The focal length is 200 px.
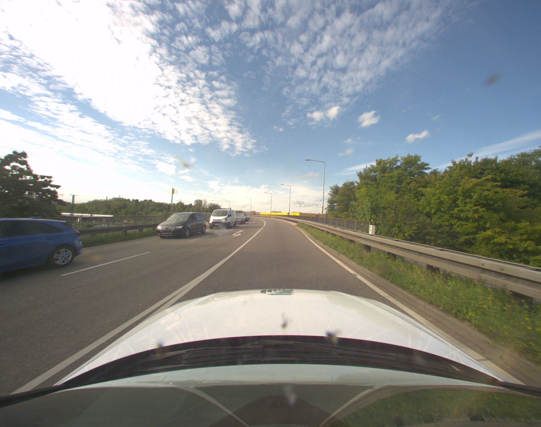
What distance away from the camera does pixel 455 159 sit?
43.7 ft

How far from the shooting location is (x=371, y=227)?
12.0 metres

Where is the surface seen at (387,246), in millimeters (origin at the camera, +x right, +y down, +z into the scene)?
(2814, 836, 5053)

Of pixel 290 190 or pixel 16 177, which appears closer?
pixel 16 177

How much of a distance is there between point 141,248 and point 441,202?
53.7ft

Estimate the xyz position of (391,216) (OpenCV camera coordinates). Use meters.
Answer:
(6.80, 0.24, 11.72)

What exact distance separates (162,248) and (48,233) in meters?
3.62

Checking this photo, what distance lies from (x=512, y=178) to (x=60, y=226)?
29856mm

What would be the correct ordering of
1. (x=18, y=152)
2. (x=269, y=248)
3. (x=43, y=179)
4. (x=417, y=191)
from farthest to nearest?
(x=417, y=191)
(x=43, y=179)
(x=18, y=152)
(x=269, y=248)

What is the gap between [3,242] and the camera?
4657mm

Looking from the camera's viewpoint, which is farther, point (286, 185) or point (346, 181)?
point (286, 185)

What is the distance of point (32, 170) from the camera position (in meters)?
13.0

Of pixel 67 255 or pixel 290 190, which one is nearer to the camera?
pixel 67 255

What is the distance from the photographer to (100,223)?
1372 cm

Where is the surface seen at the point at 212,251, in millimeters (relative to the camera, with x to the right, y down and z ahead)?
(-2524, 1572, 8235)

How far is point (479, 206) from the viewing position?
33.6 ft

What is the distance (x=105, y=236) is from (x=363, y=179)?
79.9 ft

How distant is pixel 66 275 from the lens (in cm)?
509

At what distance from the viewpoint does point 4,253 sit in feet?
15.3

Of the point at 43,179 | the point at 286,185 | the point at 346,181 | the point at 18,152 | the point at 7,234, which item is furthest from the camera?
the point at 286,185

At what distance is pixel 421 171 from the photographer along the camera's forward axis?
24078 millimetres

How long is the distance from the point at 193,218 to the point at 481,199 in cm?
1767

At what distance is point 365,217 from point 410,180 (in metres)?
11.4
